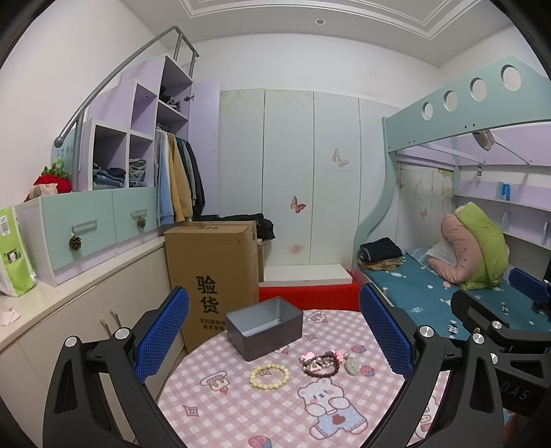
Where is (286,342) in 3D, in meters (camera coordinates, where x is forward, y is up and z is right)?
(0.410, -0.240, 0.031)

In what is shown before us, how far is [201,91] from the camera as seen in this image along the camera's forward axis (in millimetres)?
1406

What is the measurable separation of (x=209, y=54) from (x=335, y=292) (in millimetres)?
2285

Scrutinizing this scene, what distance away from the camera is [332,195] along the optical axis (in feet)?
5.401

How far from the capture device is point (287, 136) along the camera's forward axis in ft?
5.124

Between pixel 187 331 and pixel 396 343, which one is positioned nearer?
pixel 396 343

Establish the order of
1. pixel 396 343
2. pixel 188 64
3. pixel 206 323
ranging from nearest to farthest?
pixel 396 343, pixel 206 323, pixel 188 64

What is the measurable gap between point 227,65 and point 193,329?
2.052 meters

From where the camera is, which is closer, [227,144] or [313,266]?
[227,144]

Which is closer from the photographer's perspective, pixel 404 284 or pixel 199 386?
pixel 199 386

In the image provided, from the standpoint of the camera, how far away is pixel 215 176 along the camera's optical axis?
1.561 m

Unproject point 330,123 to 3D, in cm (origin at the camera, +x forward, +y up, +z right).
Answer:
(153.2, 86.3, 47.5)

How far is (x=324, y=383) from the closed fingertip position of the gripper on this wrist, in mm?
300

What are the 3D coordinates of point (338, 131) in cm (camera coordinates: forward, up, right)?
(154.3, 80.0, 54.0)

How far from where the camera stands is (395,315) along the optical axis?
0.249 feet

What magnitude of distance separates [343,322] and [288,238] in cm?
125.3

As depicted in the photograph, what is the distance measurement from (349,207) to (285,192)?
54.3 centimetres

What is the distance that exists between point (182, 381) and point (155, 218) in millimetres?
991

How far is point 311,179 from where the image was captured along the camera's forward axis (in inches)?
63.97

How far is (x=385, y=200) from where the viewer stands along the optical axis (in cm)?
161.3

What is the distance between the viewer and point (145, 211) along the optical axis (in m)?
0.978

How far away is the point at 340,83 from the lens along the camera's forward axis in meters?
1.463

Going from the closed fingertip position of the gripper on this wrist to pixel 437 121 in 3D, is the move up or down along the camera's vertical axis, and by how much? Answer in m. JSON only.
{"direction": "up", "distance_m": 0.654}

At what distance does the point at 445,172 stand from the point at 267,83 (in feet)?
6.183

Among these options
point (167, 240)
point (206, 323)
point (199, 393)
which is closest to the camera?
point (199, 393)

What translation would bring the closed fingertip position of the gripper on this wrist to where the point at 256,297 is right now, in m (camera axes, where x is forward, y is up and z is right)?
(1.040, -0.352, -0.090)

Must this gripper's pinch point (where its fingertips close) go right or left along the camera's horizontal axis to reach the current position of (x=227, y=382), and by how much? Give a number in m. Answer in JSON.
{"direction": "left", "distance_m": 0.079}
